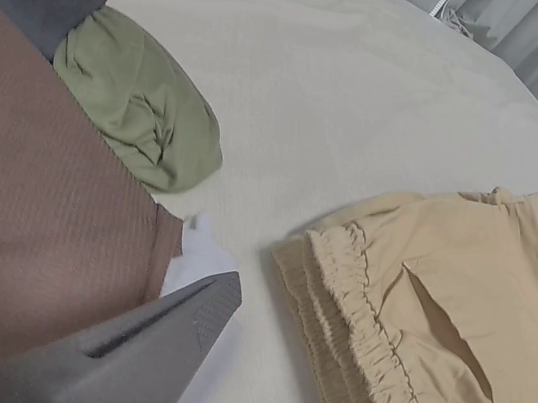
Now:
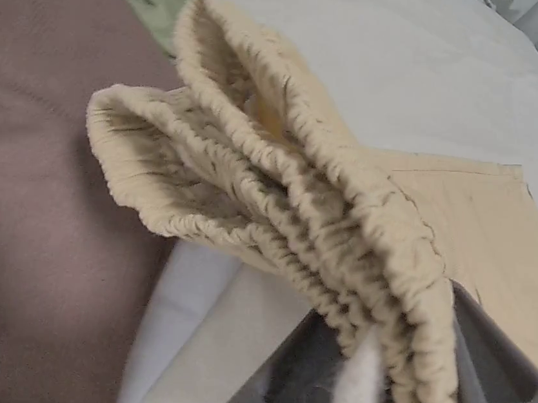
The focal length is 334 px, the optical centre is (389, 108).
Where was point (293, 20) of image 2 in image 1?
[259, 75]
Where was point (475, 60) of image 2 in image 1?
[458, 96]
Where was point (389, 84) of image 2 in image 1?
[371, 138]
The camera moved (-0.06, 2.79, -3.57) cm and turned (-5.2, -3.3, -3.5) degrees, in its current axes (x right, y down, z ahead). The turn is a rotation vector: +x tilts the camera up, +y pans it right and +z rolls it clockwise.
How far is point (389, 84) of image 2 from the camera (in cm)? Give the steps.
In image 1: (371, 138)
Lens distortion: small
Corrected for the turn = (371, 138) rotated by (5.2, 3.3, 3.5) degrees = (389, 107)
Parallax in y = 107 − 84 = 23 px
Pixels from centre = 107 − 108 = -1 px
Depth = (focal length × move down − pixels from centre × move ahead) ÷ parallax = (334 × 2.79 − (-1) × (-3.57)) ÷ 23 = (931.86 − 3.57) ÷ 23 = 928.29 ÷ 23 = 40.4 cm
